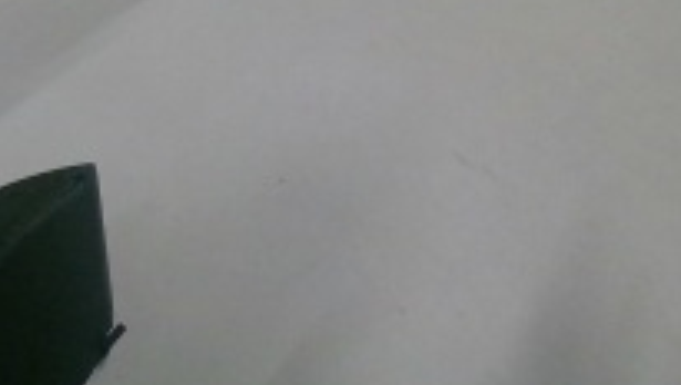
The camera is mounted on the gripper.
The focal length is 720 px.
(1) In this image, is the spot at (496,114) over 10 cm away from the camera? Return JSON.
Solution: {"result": true}
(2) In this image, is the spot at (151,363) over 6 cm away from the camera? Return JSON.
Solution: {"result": true}
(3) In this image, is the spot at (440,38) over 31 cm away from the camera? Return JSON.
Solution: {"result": false}
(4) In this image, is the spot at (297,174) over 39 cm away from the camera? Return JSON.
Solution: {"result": false}
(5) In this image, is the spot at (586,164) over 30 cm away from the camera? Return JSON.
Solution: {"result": false}
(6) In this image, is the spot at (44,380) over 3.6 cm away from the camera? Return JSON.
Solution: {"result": true}
